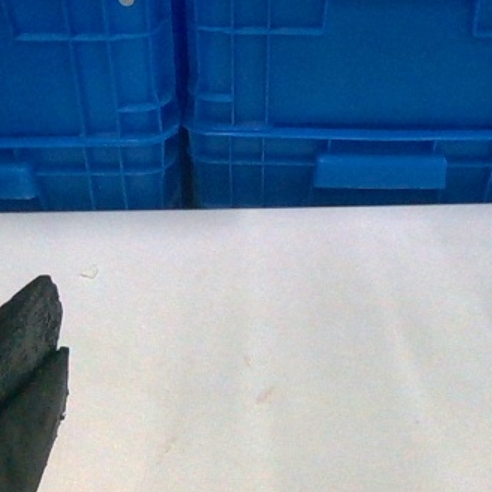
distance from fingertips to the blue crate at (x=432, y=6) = 14.7 inches.
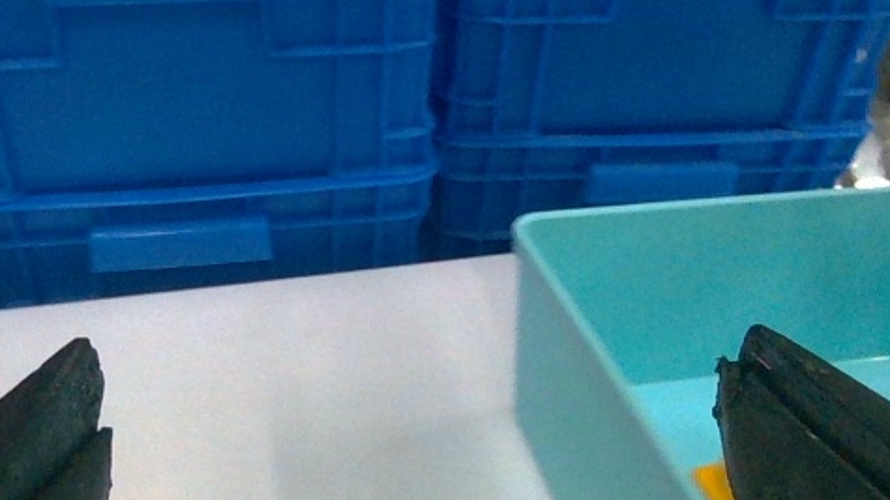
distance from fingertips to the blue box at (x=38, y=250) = 15.7 inches.
